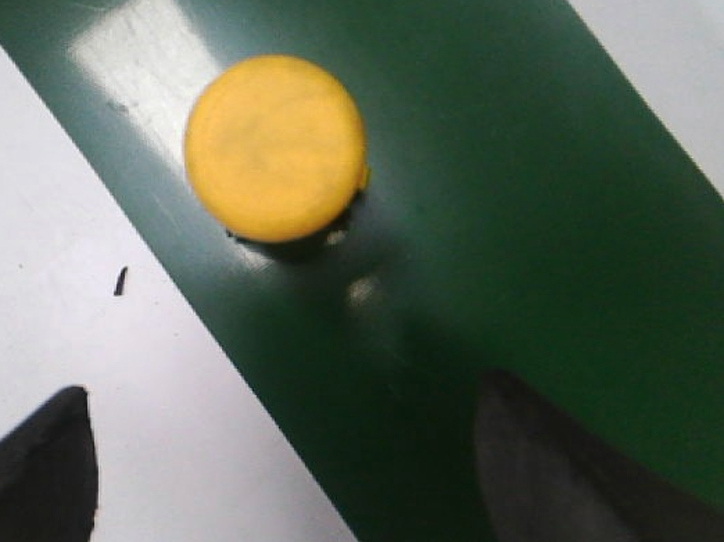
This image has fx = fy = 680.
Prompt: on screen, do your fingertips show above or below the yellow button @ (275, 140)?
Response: The fingertips appear below the yellow button @ (275, 140) in the photo.

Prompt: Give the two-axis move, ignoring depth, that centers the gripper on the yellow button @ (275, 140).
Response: 0.4cm to the left and 4.3cm up should do it.

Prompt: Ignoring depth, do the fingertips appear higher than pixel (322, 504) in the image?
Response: Yes.

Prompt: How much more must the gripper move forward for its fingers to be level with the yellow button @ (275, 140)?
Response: 3.5cm or so.

